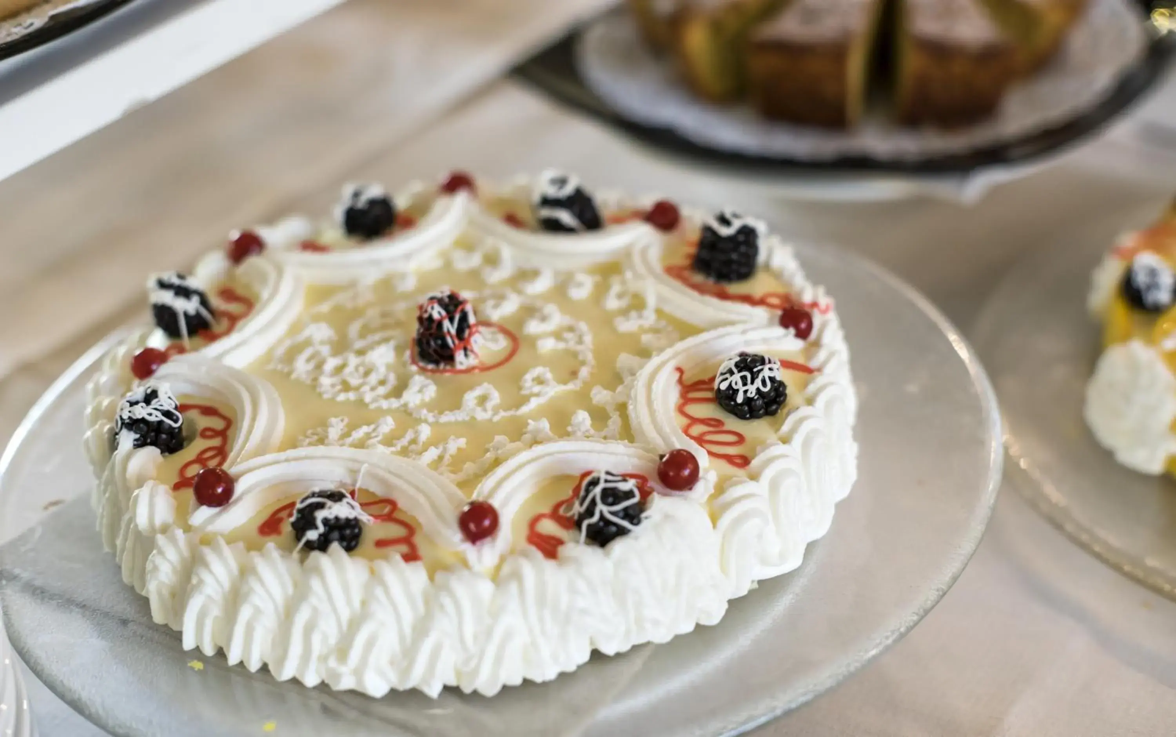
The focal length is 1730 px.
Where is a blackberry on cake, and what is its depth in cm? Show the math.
Position in the image: (328, 521)
Opposite edges: (291, 520), (372, 521)
Size in pixels = sqrt((372 - 291)^2 + (521 - 520)^2) = 81 px
Real size ≈ 2.5 cm
Depth = focal length * real size / size in pixels = 1730 * 2.5 / 81 = 53.4 cm
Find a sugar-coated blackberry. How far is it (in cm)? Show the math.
Position in the image: (445, 329)
Opposite edges: (445, 365), (446, 289)
Size in pixels = sqrt((446 - 445)^2 + (365 - 289)^2) = 76 px
Real size ≈ 2.6 cm
Depth = focal length * real size / size in pixels = 1730 * 2.6 / 76 = 59.2 cm
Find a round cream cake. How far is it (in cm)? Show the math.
Position in the image: (468, 430)
Opposite edges: (98, 483), (850, 383)
Size in pixels = sqrt((850 - 98)^2 + (483 - 383)^2) = 759 px
Real size ≈ 25.3 cm
Depth = focal length * real size / size in pixels = 1730 * 25.3 / 759 = 57.7 cm
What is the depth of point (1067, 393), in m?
0.673
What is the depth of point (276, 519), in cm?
55.0
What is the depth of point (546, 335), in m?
0.625
